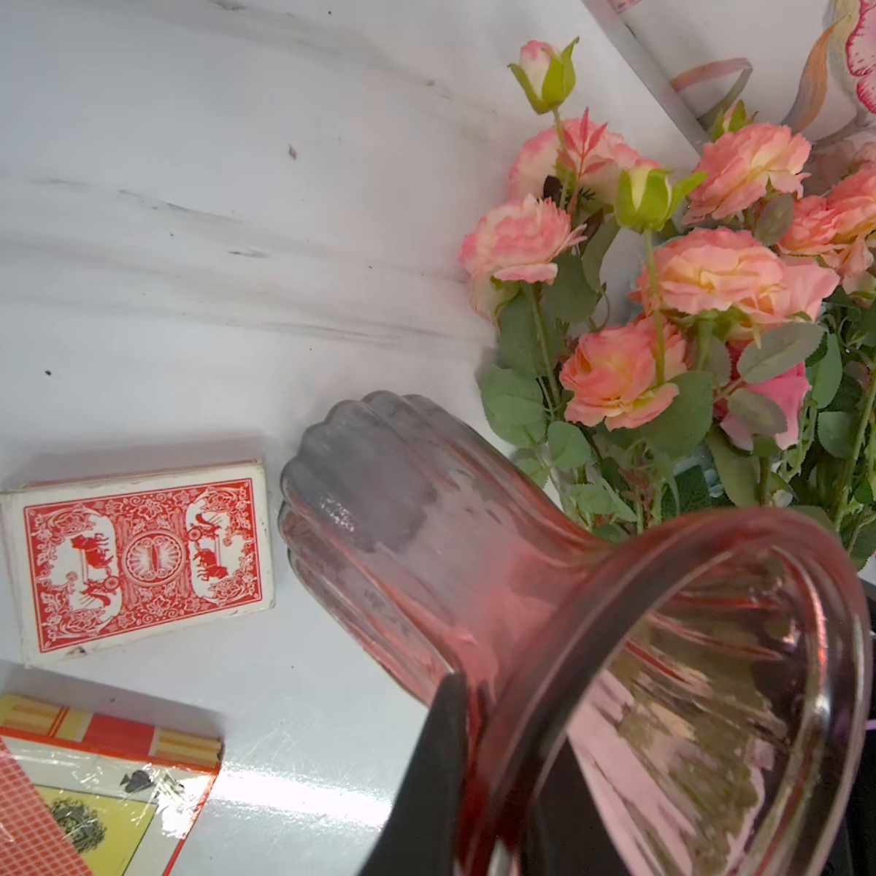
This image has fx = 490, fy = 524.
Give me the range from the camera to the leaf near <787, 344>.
23.1 cm.
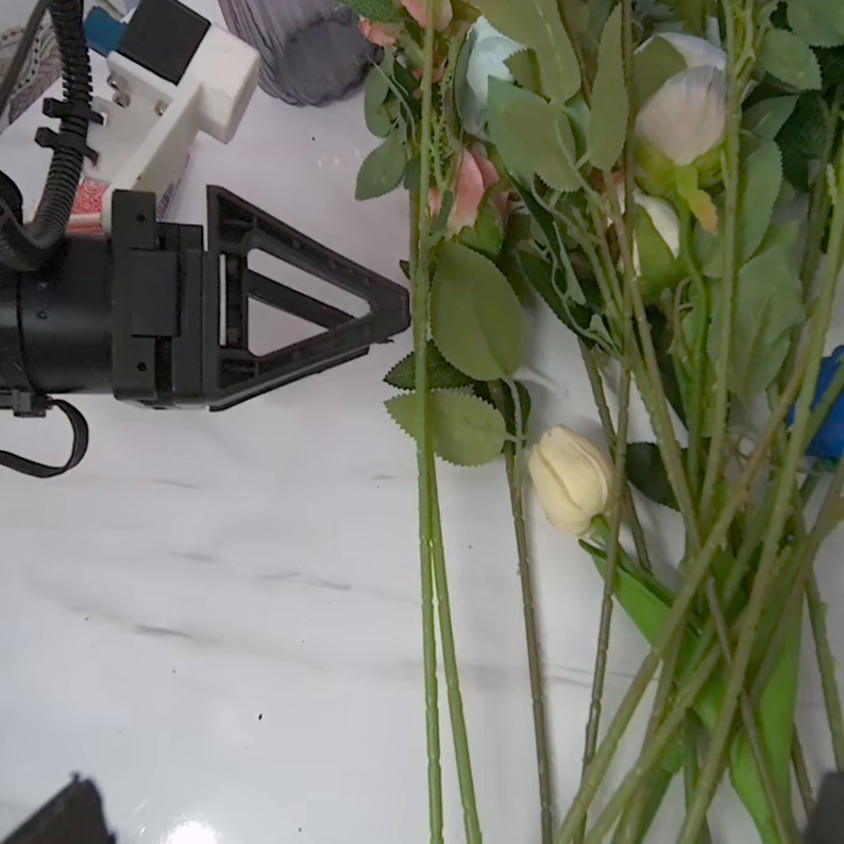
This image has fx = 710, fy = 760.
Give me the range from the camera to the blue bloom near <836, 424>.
27.9 cm.
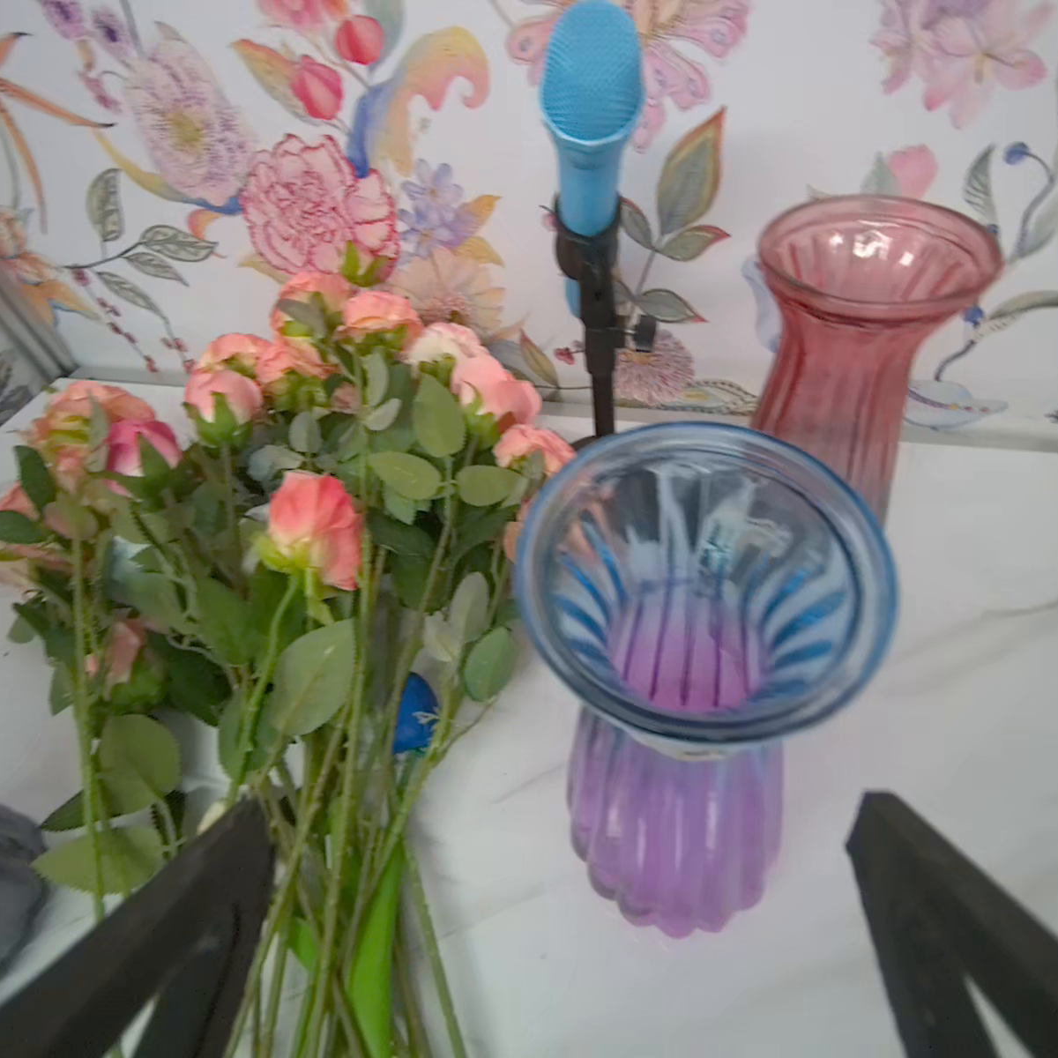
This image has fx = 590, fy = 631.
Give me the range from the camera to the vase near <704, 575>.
20.1 cm.
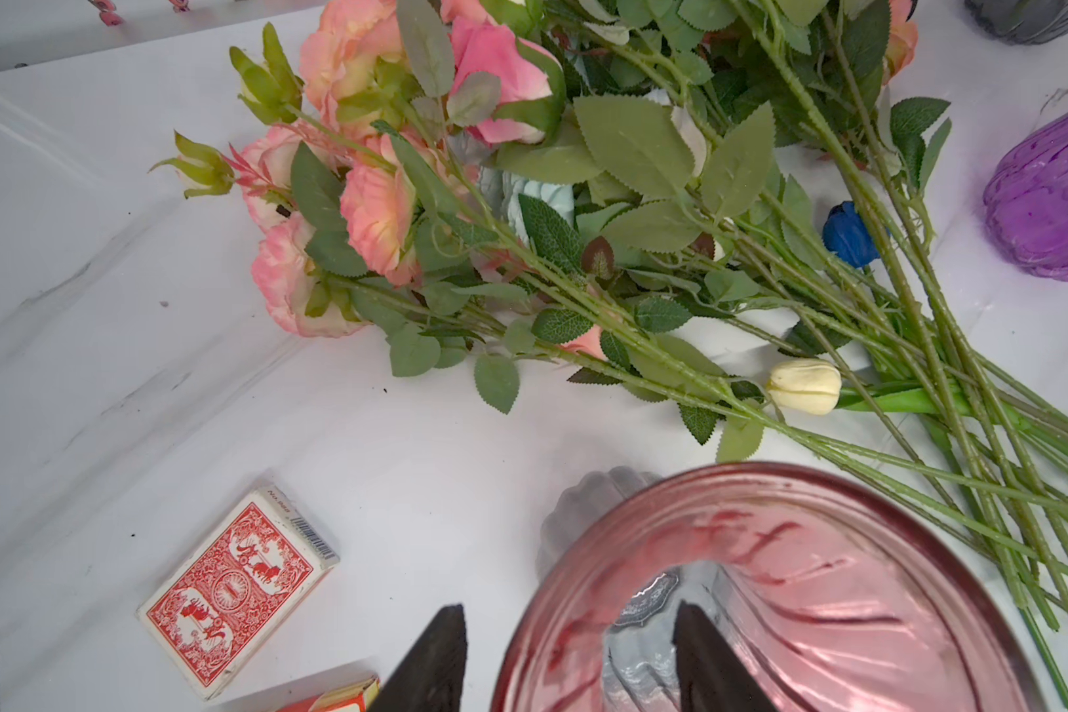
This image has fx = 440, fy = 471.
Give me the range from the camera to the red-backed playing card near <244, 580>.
25.8 cm.
